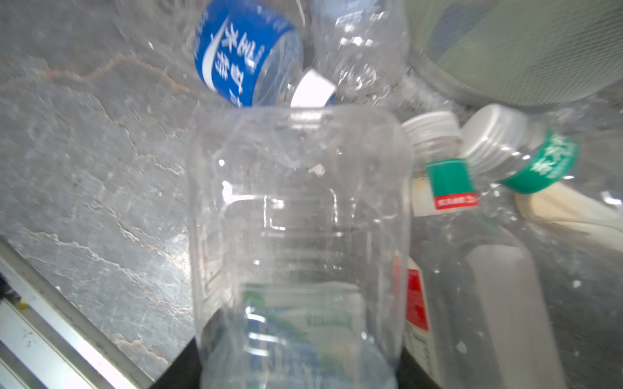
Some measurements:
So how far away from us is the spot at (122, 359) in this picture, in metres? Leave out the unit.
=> 0.163
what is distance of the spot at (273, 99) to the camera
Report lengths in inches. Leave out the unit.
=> 5.6
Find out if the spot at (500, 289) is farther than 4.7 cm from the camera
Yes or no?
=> Yes.
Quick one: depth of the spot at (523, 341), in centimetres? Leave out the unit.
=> 10.4
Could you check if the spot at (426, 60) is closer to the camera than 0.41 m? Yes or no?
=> Yes.
